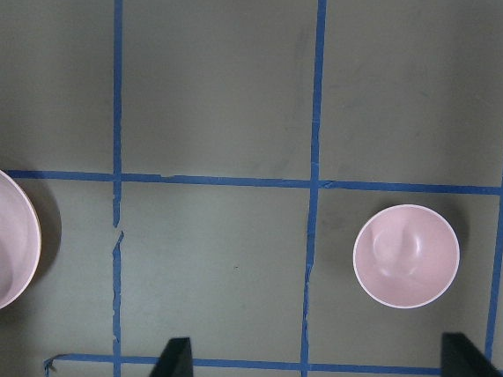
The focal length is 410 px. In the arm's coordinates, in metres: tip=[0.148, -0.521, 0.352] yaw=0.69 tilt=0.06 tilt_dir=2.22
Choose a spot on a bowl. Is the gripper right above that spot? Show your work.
Bowl: at (406, 255)
Going straight down, the gripper lands at: (295, 233)
Offset right in the image ~ 0.138 m
Offset up in the image ~ -0.032 m
Image right, in the arm's axes = (cos(yaw), sin(yaw)) = (cos(0.69), sin(0.69)) = (0.771, 0.637)
Image up, in the arm's axes = (-sin(yaw), cos(yaw)) = (-0.637, 0.771)
Move = offset right * image right + offset up * image up = 0.138 * (0.771, 0.637) + (-0.032) * (-0.637, 0.771) = (0.127, 0.063) m
New position = tip + move = (0.148, -0.521) + (0.127, 0.063) = (0.275, -0.458) m
Distance to move = sqrt(0.127**2 + 0.063**2) = 0.142 m
Lined up (within 0.02 m)? 0.142 >= 0.02, so no
